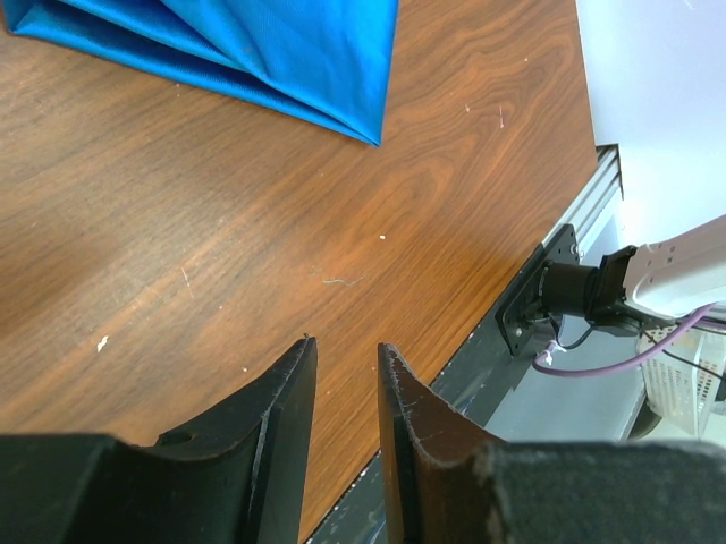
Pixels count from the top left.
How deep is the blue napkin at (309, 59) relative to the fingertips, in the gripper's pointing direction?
202 mm
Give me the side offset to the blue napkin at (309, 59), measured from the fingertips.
left 29 mm
